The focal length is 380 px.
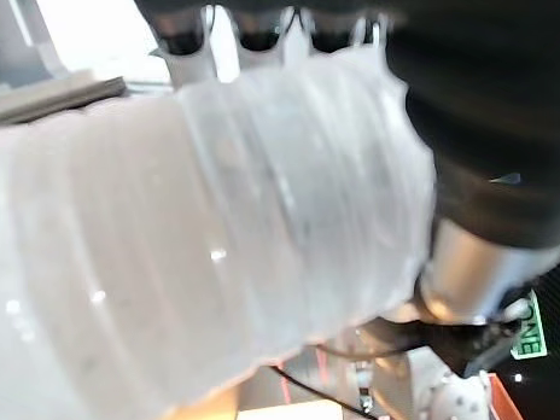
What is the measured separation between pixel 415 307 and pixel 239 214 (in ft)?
0.210

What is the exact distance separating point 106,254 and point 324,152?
54mm

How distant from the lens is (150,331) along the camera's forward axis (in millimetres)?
84

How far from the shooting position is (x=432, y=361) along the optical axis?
0.215 meters

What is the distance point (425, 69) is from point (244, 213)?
4.7 centimetres

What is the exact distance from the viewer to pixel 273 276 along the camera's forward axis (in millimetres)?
88

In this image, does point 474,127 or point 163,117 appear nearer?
point 474,127

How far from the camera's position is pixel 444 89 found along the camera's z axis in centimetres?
6.6

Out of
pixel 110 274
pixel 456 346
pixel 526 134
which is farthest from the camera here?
pixel 456 346

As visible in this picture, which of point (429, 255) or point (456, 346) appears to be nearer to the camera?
point (429, 255)

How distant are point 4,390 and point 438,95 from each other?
10.7 centimetres

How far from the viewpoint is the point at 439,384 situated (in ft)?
0.689

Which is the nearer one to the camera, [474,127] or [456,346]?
[474,127]

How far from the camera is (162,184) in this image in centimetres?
8.5

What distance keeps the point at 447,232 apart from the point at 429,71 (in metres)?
0.041

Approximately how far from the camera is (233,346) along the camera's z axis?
0.089 m

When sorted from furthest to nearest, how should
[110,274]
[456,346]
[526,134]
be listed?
[456,346], [110,274], [526,134]

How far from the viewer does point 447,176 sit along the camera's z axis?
7.8 cm

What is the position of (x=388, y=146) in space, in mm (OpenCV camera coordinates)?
(27, -16, 95)

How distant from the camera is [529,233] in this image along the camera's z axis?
0.068m

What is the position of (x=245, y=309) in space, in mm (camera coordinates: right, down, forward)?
(-8, 23, 87)

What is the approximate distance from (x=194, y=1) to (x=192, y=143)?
29mm

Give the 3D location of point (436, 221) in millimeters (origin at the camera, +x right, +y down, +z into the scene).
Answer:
(40, 3, 95)
